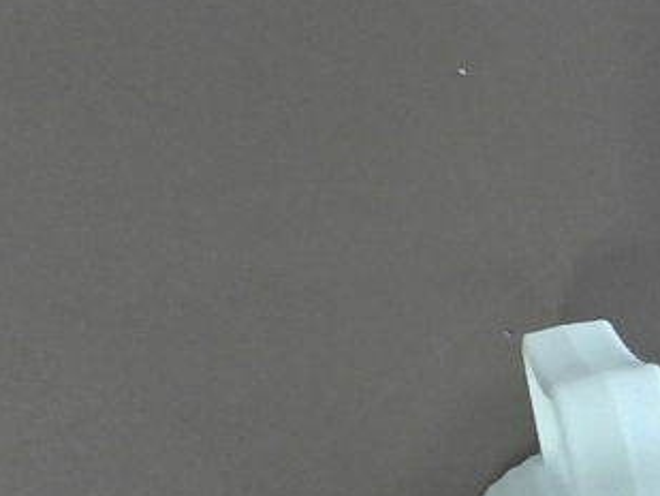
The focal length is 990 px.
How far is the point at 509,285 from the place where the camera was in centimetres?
22.6

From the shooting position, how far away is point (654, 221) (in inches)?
8.72

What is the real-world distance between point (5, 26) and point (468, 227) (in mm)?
115

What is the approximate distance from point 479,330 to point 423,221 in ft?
0.093

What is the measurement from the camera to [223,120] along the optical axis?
231 mm

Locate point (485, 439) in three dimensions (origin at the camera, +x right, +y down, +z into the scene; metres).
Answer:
(0.036, 0.045, 0.229)

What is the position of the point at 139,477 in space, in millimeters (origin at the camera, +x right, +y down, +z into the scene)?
(-44, 54, 239)

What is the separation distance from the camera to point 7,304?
0.240m

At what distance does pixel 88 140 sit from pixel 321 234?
0.188 feet

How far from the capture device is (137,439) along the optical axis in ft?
0.782

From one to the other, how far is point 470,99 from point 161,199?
7.5 cm

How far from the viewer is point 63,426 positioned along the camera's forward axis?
24.0cm

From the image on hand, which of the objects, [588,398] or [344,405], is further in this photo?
[344,405]

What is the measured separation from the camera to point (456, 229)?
22.7 centimetres

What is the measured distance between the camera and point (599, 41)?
0.220 metres

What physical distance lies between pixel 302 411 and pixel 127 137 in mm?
75

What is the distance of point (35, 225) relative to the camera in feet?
0.781

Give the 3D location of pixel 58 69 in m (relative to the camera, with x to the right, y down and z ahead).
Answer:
(-0.061, -0.041, 0.235)

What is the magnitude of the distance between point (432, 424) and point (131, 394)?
0.070m

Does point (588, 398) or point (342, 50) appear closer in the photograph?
point (588, 398)

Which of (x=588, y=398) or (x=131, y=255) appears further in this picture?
(x=131, y=255)
